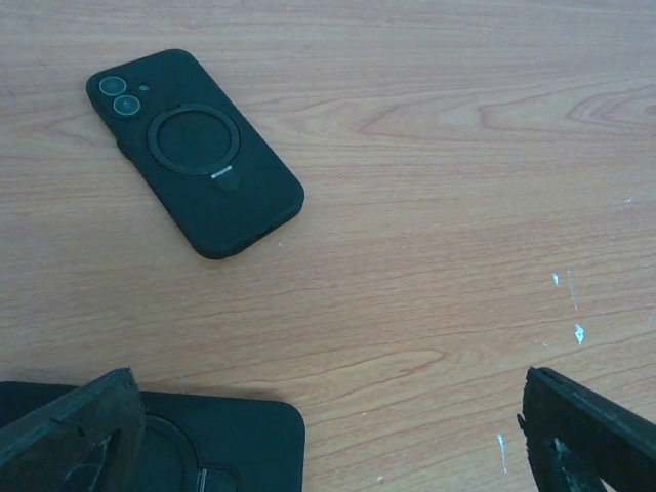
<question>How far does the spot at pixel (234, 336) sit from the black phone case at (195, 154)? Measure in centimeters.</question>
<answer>11.4 cm</answer>
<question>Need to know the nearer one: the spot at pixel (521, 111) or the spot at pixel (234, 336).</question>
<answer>the spot at pixel (234, 336)</answer>
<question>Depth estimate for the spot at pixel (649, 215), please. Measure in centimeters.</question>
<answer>31.9 cm</answer>
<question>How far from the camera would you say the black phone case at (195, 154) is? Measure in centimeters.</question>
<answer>24.6 cm</answer>
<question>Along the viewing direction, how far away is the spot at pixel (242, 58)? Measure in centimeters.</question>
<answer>30.3 cm</answer>
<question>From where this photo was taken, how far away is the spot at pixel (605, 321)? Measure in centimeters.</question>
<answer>26.9 cm</answer>
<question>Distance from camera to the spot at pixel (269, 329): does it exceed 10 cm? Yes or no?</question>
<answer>yes</answer>
